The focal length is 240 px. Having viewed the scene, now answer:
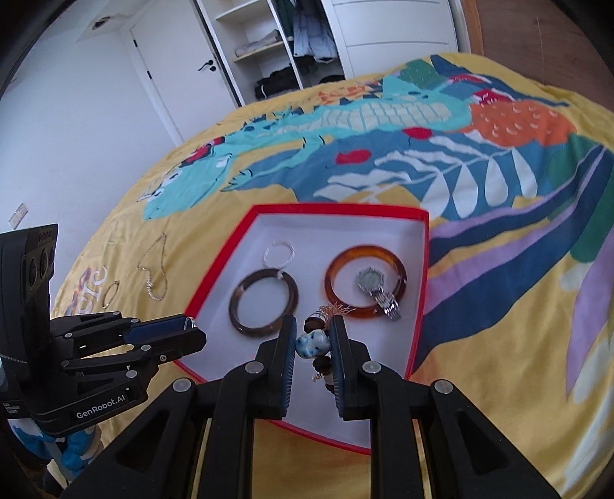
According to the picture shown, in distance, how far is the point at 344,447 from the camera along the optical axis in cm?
10.9

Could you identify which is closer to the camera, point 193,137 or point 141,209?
point 141,209

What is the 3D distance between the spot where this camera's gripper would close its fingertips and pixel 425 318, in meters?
0.099

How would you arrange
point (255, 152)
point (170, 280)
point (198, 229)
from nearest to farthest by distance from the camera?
point (170, 280) < point (198, 229) < point (255, 152)

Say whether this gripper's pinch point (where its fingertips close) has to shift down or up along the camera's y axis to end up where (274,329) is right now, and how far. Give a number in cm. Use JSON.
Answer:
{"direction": "down", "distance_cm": 2.5}

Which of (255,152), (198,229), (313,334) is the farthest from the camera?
(255,152)

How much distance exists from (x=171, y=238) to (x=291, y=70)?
141.8 cm

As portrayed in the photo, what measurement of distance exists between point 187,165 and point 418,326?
795 millimetres

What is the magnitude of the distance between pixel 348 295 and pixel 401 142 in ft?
0.968

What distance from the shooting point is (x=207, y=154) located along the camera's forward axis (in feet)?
2.091

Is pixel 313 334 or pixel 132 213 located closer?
pixel 313 334

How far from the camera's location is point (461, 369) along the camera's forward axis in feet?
0.438

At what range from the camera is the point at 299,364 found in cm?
18.6

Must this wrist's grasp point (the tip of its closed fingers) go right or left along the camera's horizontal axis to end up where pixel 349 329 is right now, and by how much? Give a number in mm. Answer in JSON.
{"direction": "right", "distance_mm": 30}

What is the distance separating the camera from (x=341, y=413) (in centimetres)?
6.8

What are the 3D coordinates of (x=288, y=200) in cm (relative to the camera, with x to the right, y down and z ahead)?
(-3.3, -8.6, 32.1)

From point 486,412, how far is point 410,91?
0.822m

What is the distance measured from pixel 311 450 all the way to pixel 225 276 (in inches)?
7.79

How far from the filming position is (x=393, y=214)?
0.218 meters

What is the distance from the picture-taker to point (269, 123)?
647 millimetres

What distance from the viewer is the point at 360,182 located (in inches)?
11.81

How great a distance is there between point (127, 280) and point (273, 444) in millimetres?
404

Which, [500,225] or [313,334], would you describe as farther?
[500,225]

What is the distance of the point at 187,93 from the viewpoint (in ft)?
4.955

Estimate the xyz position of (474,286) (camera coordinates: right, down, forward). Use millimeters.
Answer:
(137, 21, 166)

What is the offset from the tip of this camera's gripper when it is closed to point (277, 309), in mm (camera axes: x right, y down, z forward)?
(-35, 9, 95)

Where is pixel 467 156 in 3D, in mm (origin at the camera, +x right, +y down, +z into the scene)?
(237, -161, 277)
